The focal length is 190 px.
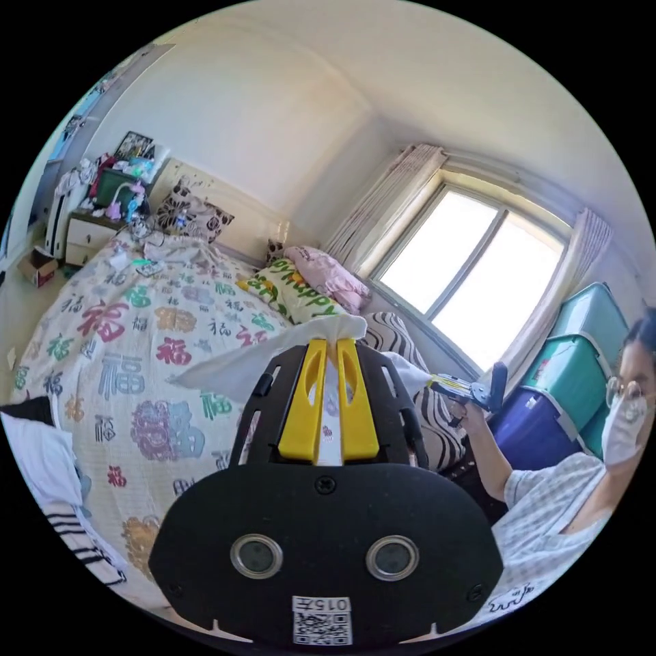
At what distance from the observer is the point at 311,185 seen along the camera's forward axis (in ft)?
6.07

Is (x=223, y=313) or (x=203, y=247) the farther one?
(x=203, y=247)

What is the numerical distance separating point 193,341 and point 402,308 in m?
1.57

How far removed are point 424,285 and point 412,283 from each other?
129 millimetres

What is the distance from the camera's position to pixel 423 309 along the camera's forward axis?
1.71m

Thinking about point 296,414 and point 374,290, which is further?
point 374,290

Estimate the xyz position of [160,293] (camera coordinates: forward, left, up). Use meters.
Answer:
(0.694, 0.820, 0.201)

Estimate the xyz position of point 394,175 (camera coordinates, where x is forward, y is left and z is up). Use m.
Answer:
(1.706, -0.739, 1.864)

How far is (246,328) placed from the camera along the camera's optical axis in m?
0.96

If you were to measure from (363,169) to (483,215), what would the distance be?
1.60 metres

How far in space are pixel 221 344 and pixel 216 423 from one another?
0.37m

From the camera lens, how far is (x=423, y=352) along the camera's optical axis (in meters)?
1.44

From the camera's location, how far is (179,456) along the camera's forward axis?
1.031 feet

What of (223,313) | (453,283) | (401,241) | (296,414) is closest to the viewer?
(296,414)

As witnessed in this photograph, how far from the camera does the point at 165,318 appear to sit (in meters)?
0.61

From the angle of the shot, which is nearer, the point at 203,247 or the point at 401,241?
the point at 203,247

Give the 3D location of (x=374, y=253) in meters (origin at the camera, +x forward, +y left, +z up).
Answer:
(1.882, -0.449, 0.852)

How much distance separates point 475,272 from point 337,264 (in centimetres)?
129.3

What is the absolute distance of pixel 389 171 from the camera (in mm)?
1757

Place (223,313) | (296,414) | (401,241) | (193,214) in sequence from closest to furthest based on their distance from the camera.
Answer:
1. (296,414)
2. (223,313)
3. (193,214)
4. (401,241)

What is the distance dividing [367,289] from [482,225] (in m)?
1.40

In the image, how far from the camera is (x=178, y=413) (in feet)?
1.31

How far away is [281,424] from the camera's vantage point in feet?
0.23
